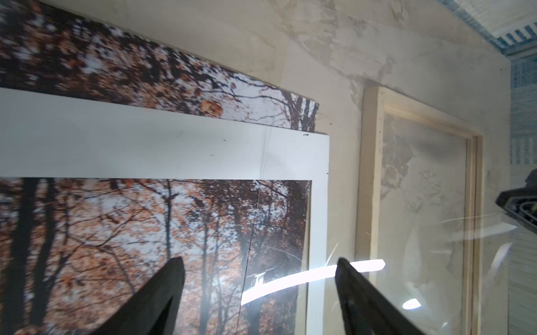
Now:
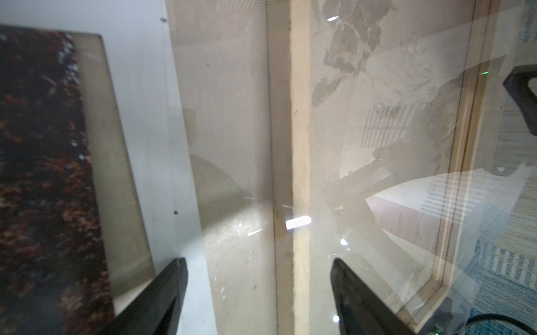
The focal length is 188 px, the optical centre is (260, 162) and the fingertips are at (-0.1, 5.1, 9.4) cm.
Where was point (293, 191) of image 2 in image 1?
[370, 246]
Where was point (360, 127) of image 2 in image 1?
[398, 217]
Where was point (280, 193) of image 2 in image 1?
[358, 248]
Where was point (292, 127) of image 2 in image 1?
[371, 217]
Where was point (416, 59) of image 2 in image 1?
[429, 180]
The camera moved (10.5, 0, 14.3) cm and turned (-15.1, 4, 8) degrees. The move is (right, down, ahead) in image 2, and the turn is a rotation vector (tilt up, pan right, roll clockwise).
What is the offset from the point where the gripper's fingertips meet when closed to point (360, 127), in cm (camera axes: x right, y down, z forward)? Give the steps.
Same point in image 1: (398, 217)
Lens distortion: small, but non-square pixels can throw off triangulation
Depth ≈ 16.0 cm
Right of the camera ≈ 8.5 cm
Down from the camera ≈ -2.8 cm
From the fingertips = (right, down, depth) − fingertips = (8.5, -2.8, 16.0) − (-0.1, 5.1, 9.4) = (8.6, -7.9, 6.6) cm
Would closing now pinch that exact spot? no
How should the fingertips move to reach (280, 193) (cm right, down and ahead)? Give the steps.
Same point in image 1: (358, 248)
Lens distortion: small
With the camera's turn undone = (358, 248) rotated by (15.1, -4, -8) degrees = (342, 180)
Parallax in x = 342 − 280 = 62 px
Pixels from centre = 342 − 260 = 82 px
Depth = (focal length × move right − pixels from centre × move ahead) ÷ parallax = (188 × 10.5 − 82 × 14.3) ÷ 62 = (1974 − 1172.6) ÷ 62 = 801.4 ÷ 62 = 12.9 cm
Right of the camera = (x − centre x) × depth ÷ focal length = (280 − 260) × 12.9 ÷ 188 = 1.4 cm
Down from the camera = (y − centre y) × depth ÷ focal length = (193 − 162) × 12.9 ÷ 188 = 2.1 cm
From the fingertips = (right, down, depth) − fingertips = (1.4, 2.1, 12.9) − (-0.1, 5.1, 9.4) = (1.5, -3.0, 3.5) cm
Would closing now pinch that exact spot? no
